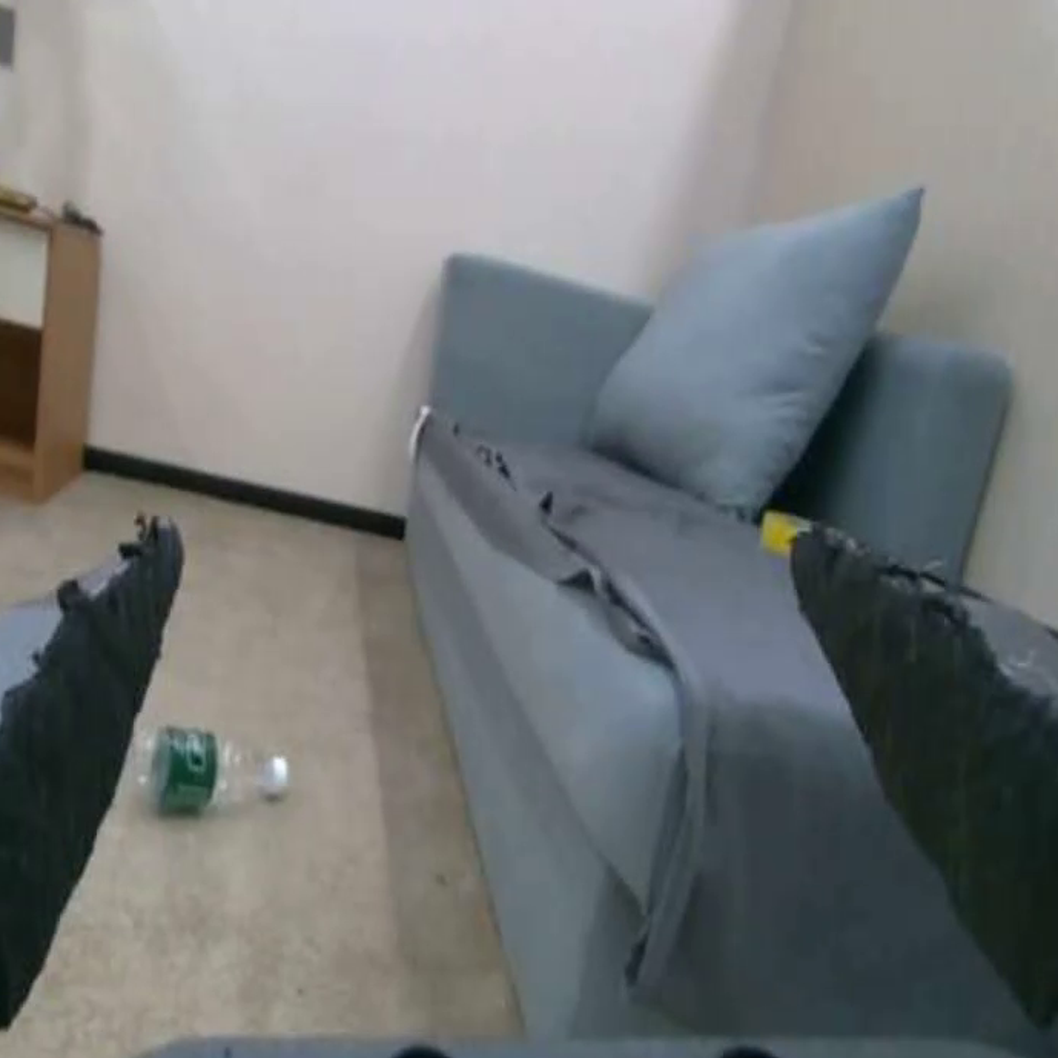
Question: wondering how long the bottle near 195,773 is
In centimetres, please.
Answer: 15.8cm

